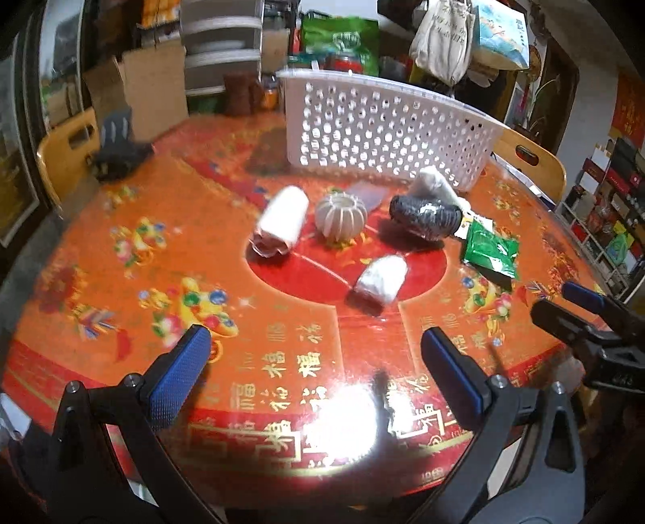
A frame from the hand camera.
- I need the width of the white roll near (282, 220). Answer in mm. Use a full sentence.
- Edge to edge, the white roll near (282, 220) spans 34 mm.
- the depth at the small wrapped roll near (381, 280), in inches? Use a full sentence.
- The estimated depth of the small wrapped roll near (381, 280) from the camera is 6.2 in.
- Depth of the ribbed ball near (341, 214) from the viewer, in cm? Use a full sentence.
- The ribbed ball near (341, 214) has a depth from the camera of 18.9 cm.
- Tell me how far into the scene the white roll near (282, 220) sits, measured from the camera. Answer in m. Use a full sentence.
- The white roll near (282, 220) is at a depth of 0.184 m.
